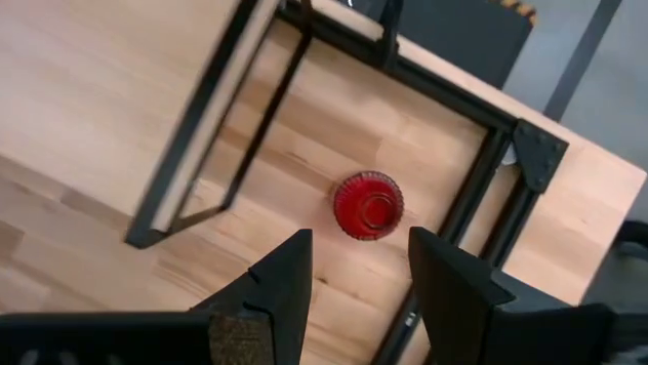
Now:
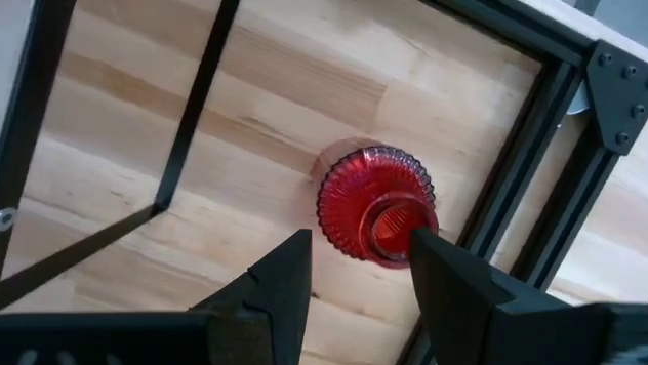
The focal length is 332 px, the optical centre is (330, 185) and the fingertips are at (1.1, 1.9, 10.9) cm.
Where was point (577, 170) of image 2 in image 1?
[512, 203]
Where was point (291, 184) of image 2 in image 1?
[314, 198]
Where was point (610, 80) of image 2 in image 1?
[529, 144]
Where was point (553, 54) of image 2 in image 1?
[491, 125]
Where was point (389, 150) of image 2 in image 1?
[377, 174]
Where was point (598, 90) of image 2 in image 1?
[521, 150]
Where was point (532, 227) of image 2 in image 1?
[484, 242]
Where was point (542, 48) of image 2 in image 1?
[485, 121]
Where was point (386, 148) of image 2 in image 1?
[376, 173]
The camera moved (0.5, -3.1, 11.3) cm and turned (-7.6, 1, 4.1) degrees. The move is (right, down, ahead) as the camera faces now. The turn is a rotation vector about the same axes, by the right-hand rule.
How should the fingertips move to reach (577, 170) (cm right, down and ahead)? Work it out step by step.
Match in image 1: (512, 203)
Lens distortion: small
Without the rotation = (512, 203) rotated by (7.6, -1, -4.1) degrees = (505, 146)
Shift in x = 505 - 577 = -72 px
Pixels from centre = 505 - 330 = 175 px
Depth = (focal length · move right - pixels from centre · move ahead) / shift = (332 · 0.5 - 175 · 11.3) / (-72) = (166 - 1977.5) / (-72) = -1811.5 / (-72) = 25.2 cm
Right of the camera ≈ 19.0 cm
Down from the camera ≈ -1.1 cm
From the fingertips = (right, down, depth) - fingertips = (19.0, -1.1, 25.2) - (1.1, 1.9, 10.9) = (17.9, -3.0, 14.3) cm
If I closed now, would that point be between the fingertips? no
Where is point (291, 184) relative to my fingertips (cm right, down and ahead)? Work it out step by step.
Match in image 1: (314, 198)
Lens distortion: small
Without the rotation = (314, 198) rotated by (7.6, -1, -4.1) degrees = (308, 155)
Shift in y = 155 - 184 = -29 px
Pixels from centre = 155 - 185 = -30 px
Depth = (focal length · move down - pixels from centre · move ahead) / shift = (332 · (-3.1) - (-30) · 11.3) / (-29) = (-1029.2 - (-339)) / (-29) = -690.2 / (-29) = 23.8 cm
Right of the camera = (x - centre x) · depth / focal length = (291 - 330) · 23.8 / 332 = -2.8 cm
Down from the camera = (y - centre y) · depth / focal length = (184 - 185) · 23.8 / 332 = -0.1 cm
From the fingertips = (right, down, depth) - fingertips = (-2.8, -0.1, 23.8) - (1.1, 1.9, 10.9) = (-3.9, -2.0, 12.9) cm
If I closed now, would that point be between the fingertips? no
